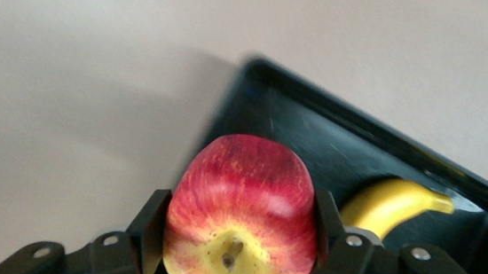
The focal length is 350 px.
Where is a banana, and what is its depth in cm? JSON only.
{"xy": [391, 201], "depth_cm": 32.5}
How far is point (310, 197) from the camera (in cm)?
14.1
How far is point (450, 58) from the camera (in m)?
0.36
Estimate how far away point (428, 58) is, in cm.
35.9
